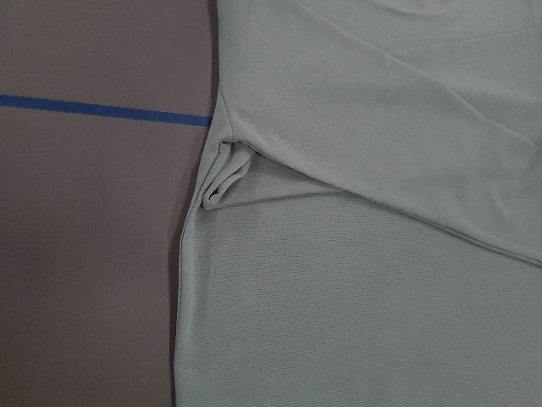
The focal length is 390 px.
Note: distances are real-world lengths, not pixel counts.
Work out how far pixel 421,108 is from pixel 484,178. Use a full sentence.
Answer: Pixel 421,108 and pixel 484,178 are 10.0 centimeters apart.
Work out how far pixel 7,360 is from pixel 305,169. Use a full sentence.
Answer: Pixel 7,360 and pixel 305,169 are 27.4 centimeters apart.
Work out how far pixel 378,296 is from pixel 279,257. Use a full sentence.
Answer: Pixel 378,296 and pixel 279,257 are 9.8 centimeters apart.
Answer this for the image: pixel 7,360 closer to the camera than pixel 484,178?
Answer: Yes.
